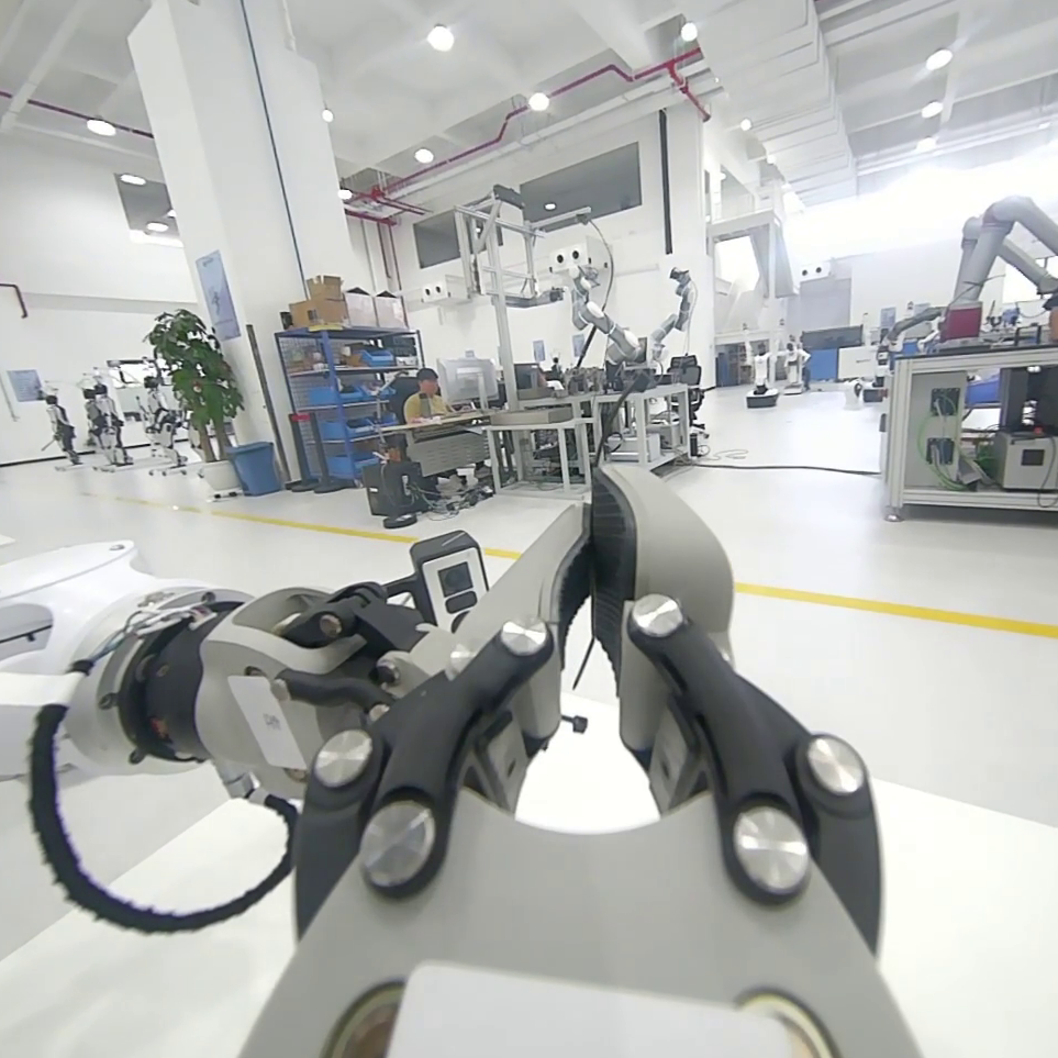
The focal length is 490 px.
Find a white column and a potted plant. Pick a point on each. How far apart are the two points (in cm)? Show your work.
White column: at (242, 135), depth ≈ 377.0 cm
Potted plant: at (182, 344), depth ≈ 408.8 cm
Gap across the image ≈ 166.9 cm
Depth gap = 408.8 - 377.0 = 31.8 cm
Distance = sqrt(gap across the image^2 + depth gap^2) = sqrt(166.9^2 + 31.8^2) = 169.9 cm
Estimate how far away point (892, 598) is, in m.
2.03
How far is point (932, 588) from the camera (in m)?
2.06
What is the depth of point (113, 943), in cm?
34.3
